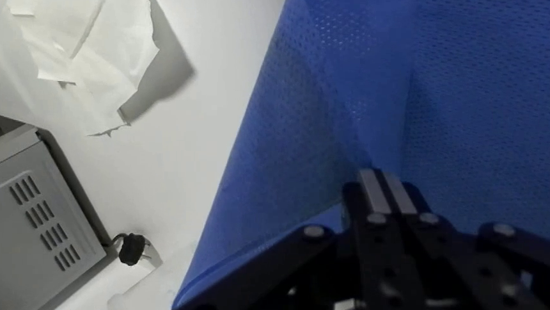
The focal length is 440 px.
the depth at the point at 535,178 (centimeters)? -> approx. 25.7 centimeters
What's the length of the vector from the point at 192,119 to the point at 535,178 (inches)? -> approx. 12.5 inches
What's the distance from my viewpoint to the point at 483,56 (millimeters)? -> approx. 237 millimeters
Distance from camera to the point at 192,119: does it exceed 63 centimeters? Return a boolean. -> false
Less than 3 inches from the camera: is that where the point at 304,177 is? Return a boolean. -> false
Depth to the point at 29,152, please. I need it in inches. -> approx. 28.1 inches
